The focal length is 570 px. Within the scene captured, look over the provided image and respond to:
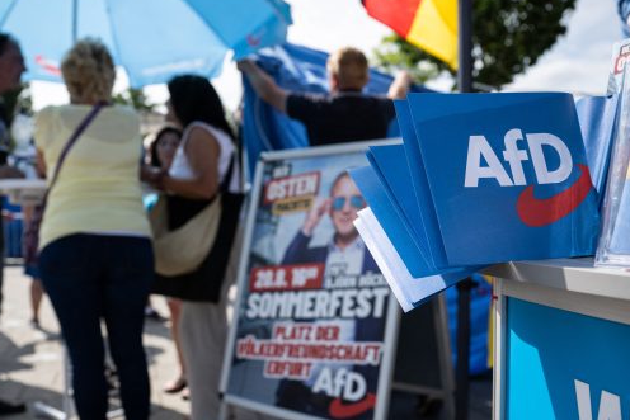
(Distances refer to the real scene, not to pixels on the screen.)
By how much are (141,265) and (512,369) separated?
1.80 metres

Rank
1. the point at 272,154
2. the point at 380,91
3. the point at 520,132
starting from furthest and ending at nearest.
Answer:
the point at 380,91 → the point at 272,154 → the point at 520,132

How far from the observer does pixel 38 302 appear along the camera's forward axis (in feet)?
18.4

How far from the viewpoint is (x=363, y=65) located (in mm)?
2851

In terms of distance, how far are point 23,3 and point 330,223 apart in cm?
252

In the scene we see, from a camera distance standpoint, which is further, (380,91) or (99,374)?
(380,91)

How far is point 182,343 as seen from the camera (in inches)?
112

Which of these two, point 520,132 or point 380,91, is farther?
point 380,91

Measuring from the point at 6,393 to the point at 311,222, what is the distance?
8.56 feet

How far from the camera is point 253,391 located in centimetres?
241

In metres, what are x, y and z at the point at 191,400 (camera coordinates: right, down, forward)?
(-0.63, 0.96, 2.81)

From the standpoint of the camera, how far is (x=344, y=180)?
2.49m

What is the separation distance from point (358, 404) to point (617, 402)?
1.49 metres

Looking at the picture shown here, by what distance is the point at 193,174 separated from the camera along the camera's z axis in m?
2.71

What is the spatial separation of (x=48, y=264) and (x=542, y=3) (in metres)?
13.3

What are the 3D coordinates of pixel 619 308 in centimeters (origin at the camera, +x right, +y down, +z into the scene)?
(39, 13, 75)

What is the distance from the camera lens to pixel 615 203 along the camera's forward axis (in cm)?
84

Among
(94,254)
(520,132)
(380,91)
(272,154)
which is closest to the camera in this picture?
(520,132)

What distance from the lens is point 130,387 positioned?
2.41 meters

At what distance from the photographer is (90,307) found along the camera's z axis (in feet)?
7.62

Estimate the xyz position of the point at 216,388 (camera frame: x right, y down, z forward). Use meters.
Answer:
(-0.50, 0.90, 2.81)

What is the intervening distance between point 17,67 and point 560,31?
42.3 feet

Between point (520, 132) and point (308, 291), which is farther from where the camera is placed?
point (308, 291)
